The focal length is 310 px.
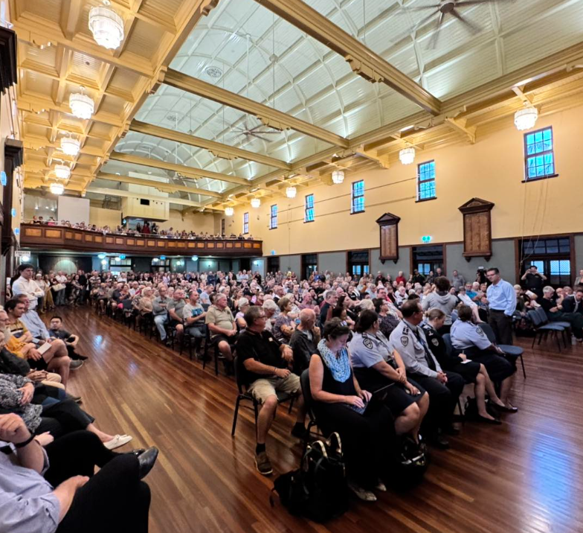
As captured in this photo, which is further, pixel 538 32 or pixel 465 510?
pixel 538 32

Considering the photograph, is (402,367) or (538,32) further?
(538,32)

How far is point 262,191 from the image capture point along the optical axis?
18.0 meters

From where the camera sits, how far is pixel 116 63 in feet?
22.0

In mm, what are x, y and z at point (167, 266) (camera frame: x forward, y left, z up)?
(21406, 8637, -26)

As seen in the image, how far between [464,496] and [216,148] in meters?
12.1

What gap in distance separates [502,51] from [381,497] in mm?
10263

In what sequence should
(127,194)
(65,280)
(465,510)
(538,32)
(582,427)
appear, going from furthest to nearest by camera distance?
1. (127,194)
2. (65,280)
3. (538,32)
4. (582,427)
5. (465,510)

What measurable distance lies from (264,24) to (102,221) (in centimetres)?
1749

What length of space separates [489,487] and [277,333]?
2788mm

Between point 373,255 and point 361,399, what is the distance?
37.1 feet

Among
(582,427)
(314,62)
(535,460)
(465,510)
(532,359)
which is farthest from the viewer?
(314,62)

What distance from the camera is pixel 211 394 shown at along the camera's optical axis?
143 inches

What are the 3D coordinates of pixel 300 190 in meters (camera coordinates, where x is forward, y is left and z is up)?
(16.44, -0.50, 4.04)

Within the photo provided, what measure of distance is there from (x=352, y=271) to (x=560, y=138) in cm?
809

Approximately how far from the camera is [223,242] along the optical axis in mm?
19078

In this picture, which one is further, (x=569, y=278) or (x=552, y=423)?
(x=569, y=278)

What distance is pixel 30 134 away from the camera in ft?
34.2

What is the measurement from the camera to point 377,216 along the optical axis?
12930 millimetres

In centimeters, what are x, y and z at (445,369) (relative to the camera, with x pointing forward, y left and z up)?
(308, -154, -104)

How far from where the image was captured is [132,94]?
8438 millimetres

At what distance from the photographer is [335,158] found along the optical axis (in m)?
12.8

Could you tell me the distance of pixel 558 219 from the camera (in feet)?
27.7
